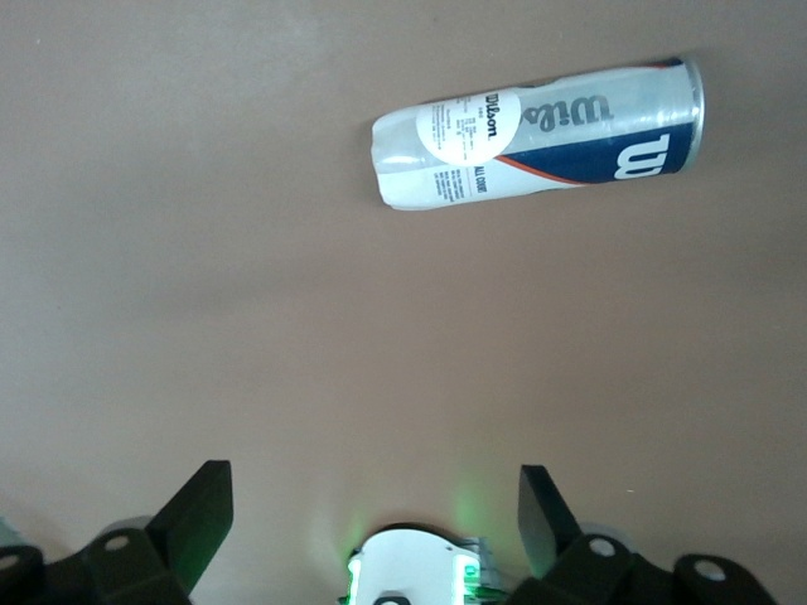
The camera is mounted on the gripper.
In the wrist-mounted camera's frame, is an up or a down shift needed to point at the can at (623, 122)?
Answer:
up
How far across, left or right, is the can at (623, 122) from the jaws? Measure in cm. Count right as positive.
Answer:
14.5
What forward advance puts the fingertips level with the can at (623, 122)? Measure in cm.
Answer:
15.4
